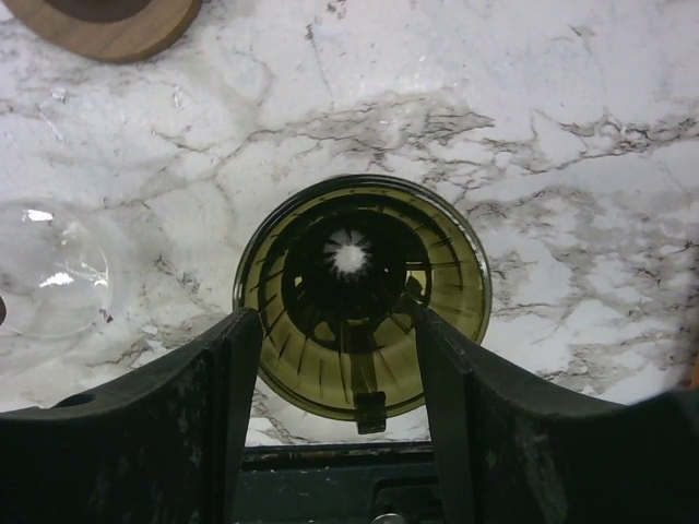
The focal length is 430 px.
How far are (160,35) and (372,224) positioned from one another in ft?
0.463

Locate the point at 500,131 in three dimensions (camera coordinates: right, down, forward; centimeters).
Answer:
(8.4, -7.6, 24.3)

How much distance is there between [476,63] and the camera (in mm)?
232

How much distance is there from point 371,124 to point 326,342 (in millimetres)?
120

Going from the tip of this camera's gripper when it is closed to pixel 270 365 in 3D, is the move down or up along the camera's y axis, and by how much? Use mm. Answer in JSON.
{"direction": "down", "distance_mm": 23}

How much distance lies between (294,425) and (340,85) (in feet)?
0.690

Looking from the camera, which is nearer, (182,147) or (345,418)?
(345,418)

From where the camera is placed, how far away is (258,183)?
0.239 metres

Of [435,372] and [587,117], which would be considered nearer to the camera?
[435,372]

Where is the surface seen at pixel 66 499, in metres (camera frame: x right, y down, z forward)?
(-0.037, 0.030, 0.054)

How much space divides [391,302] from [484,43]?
0.150 m

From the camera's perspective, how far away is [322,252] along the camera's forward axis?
0.811ft

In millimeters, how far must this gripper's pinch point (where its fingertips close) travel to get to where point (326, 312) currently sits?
85

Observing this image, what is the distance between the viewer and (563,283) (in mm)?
271

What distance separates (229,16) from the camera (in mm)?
216

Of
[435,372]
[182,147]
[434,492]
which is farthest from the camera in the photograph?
[434,492]

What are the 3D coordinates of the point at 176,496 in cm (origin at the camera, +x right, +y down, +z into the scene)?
(-3.3, 4.3, 7.9)

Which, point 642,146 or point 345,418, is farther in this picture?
point 642,146

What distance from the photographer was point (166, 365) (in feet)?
0.310

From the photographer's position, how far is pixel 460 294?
0.188 meters

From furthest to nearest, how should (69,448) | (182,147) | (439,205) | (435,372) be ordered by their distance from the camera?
(182,147) → (439,205) → (435,372) → (69,448)

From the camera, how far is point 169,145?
230 millimetres

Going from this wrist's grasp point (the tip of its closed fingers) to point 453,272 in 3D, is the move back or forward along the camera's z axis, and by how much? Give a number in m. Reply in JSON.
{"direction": "forward", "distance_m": 0.041}

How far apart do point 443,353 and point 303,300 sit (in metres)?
0.137

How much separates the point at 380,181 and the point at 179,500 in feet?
0.398

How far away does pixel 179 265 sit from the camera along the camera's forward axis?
9.72 inches

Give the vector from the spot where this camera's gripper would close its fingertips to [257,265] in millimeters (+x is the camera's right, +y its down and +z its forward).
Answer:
(-33, -19, 24)
